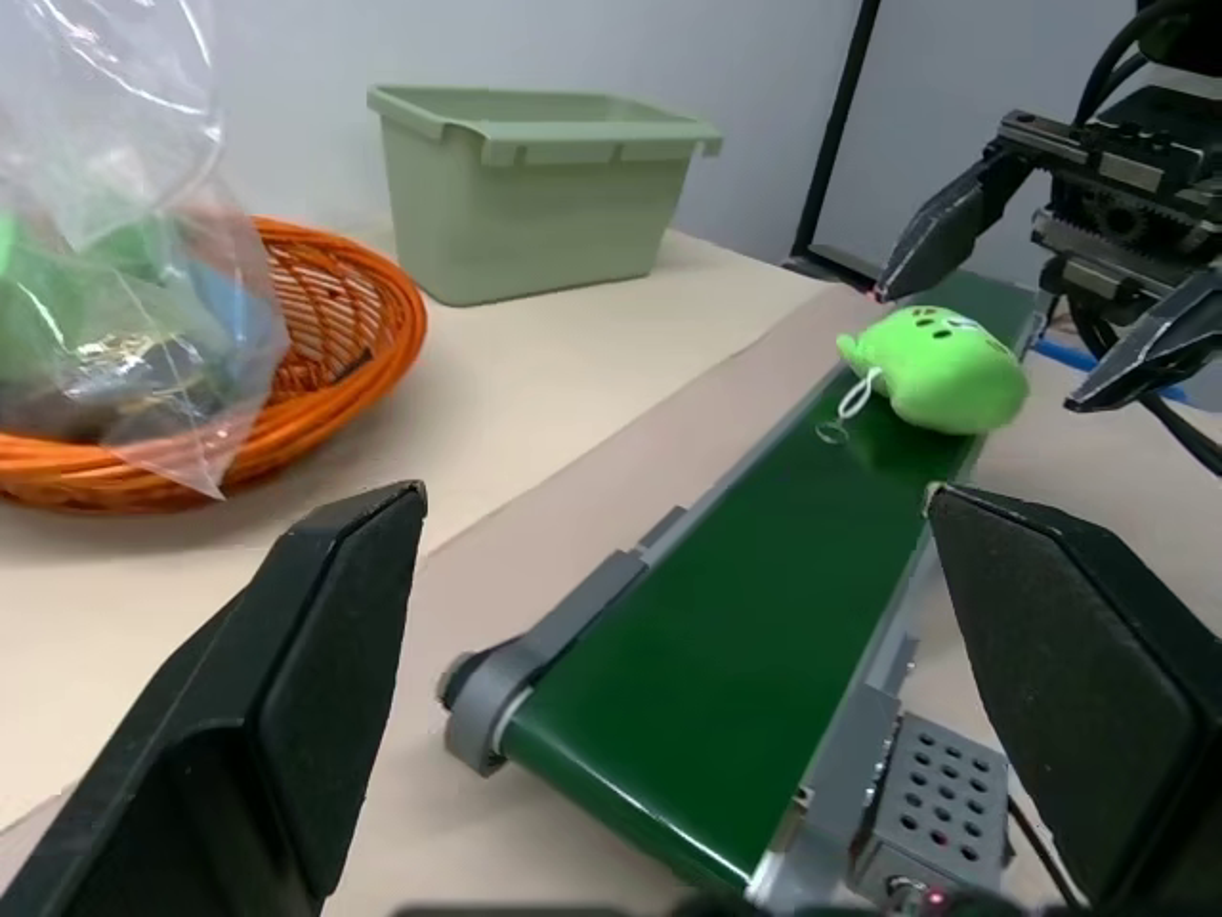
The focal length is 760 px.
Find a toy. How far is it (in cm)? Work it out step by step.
Position in the image: (938, 367)
Endpoints: (854, 370), (1024, 370)
Span in pixels = 1024 - 854 = 170 px
Actual span ~ 8.0 cm
Distance from the camera = focal length * actual span / span in pixels = 760 * 8.0 / 170 = 35.8 cm
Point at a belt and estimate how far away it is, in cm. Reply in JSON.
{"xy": [726, 629], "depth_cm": 24.9}
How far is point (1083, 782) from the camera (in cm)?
7.1
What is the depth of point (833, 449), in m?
0.356
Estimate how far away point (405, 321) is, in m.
0.399
